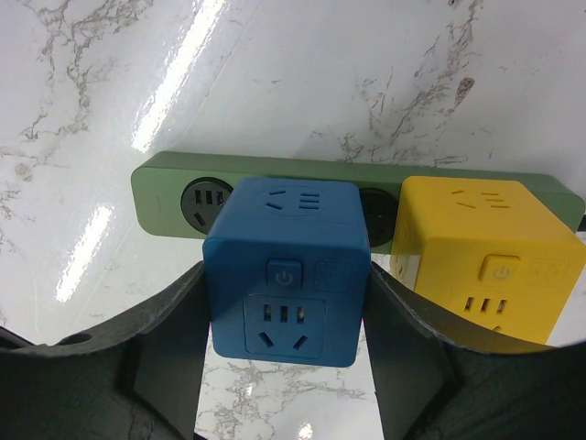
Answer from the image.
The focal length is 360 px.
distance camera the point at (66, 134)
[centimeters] The point at (66, 134) sits about 22.9 cm away.
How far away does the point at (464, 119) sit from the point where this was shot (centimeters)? It's 19.8 cm away.
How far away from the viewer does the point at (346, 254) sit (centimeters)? I'd estimate 12.3 cm.
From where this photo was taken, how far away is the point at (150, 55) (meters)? Around 0.201 m.
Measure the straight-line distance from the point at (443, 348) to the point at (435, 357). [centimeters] My estimate is 0.5 cm.
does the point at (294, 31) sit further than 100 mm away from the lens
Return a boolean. true
